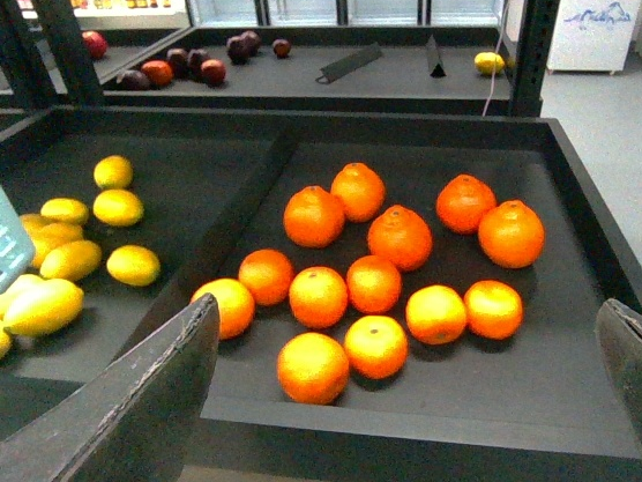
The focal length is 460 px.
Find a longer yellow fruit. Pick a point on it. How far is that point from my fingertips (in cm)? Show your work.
Where the fingertips would meet: pixel (405, 313), depth ~ 10.0 cm
Longer yellow fruit: pixel (43, 306), depth ~ 58.1 cm
Ahead = object depth - fingertip depth = 58.1 - 10.0 = 48.1 cm
Right of the fingertips ~ -42.5 cm
Down from the fingertips ~ 10.1 cm
Distance = sqrt(ahead**2 + right**2 + down**2) = sqrt(48.1**2 + (-42.5)**2 + 10.1**2) = 65.0 cm
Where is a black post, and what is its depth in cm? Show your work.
Location: (537, 21)
Edge pixels: (525, 18), (554, 23)
Span in pixels = sqrt((554 - 525)**2 + (23 - 18)**2) = 29 px
Physical span ~ 6.3 cm
Distance from the camera = focal length * physical span / span in pixels = 460 * 6.3 / 29 = 99.9 cm
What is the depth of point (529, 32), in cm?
96.4
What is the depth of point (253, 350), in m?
0.580
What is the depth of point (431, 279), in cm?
68.3
